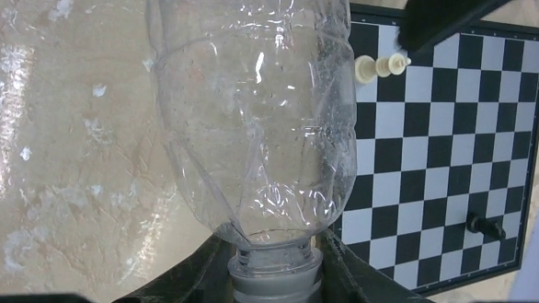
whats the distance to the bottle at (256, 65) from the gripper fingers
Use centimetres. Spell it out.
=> Eight centimetres
